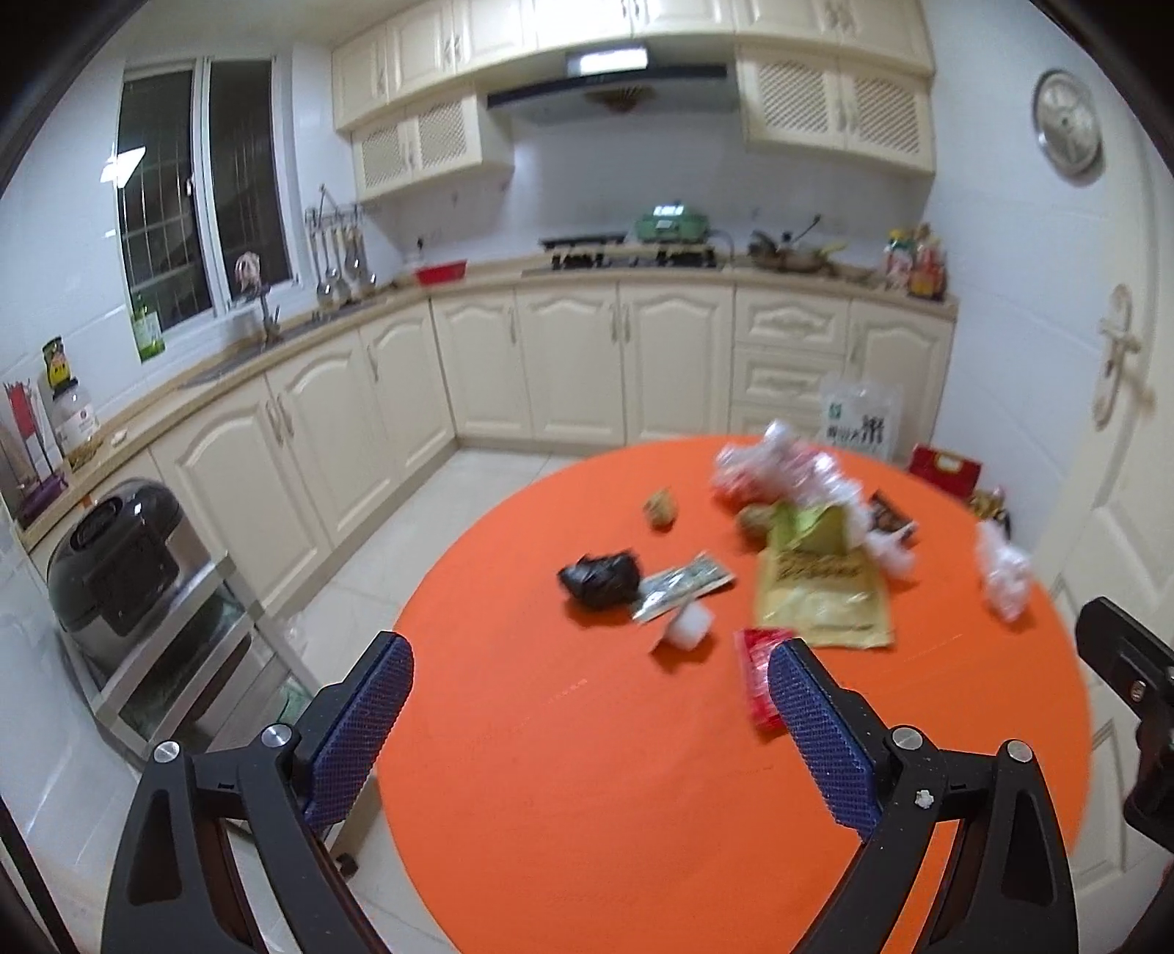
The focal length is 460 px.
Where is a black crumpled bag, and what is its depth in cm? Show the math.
Position in the image: (599, 577)
Edge pixels: (563, 587), (642, 577)
Size in pixels = sqrt((642 - 563)^2 + (587 - 577)^2) = 80 px
True size ≈ 6.7 cm
Depth = focal length * true size / size in pixels = 460 * 6.7 / 80 = 38.5 cm
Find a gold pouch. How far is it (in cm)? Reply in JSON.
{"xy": [819, 587], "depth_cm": 34.9}
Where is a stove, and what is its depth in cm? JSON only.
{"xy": [630, 253], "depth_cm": 159.1}
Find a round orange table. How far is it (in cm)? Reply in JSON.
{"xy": [587, 770], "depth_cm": 26.0}
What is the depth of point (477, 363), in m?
1.86
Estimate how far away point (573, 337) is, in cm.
167.7
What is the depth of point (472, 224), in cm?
193.5
